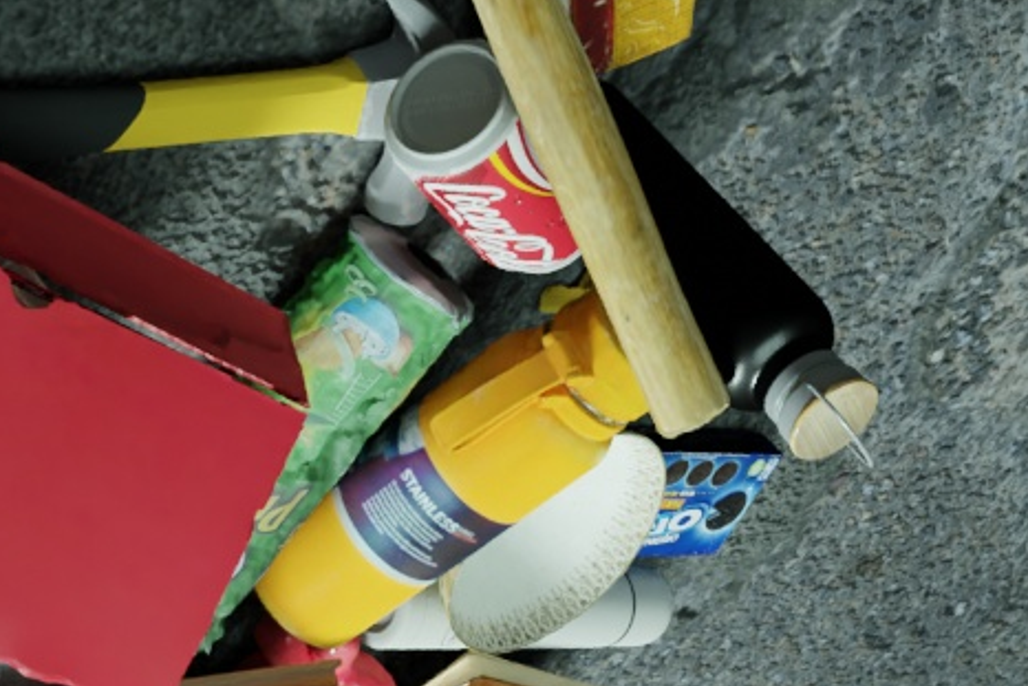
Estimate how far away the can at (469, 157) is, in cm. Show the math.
Opposite edges: (431, 50), (531, 273)
Actual size parallel to the image plane ≈ 10.3 cm
Apparent size = √((531 - 431)² + (273 - 50)²) = 244 px
Focal length ≈ 2020 px
Distance from the camera = focal length · actual size / apparent size = 2020 · 10.3 / 244 = 85.3 cm
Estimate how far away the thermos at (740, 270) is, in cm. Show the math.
Opposite edges: (605, 83), (828, 457)
Actual size parallel to the image plane ≈ 19.0 cm
Apparent size = √((828 - 605)² + (457 - 83)²) = 435 px
Distance from the camera = focal length · actual size / apparent size = 2020 · 19.0 / 435 = 88.2 cm
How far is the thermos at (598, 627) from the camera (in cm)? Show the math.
Opposite edges: (366, 635), (676, 605)
Actual size parallel to the image plane ≈ 17.8 cm
Apparent size = √((676 - 366)² + (635 - 605)²) = 311 px
Distance from the camera = focal length · actual size / apparent size = 2020 · 17.8 / 311 = 115.6 cm
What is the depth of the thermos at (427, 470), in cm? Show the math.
Opposite edges: (270, 614), (620, 346)
Actual size parallel to the image plane ≈ 21.0 cm
Apparent size = √((620 - 270)² + (614 - 346)²) = 441 px
Distance from the camera = focal length · actual size / apparent size = 2020 · 21.0 / 441 = 96.2 cm
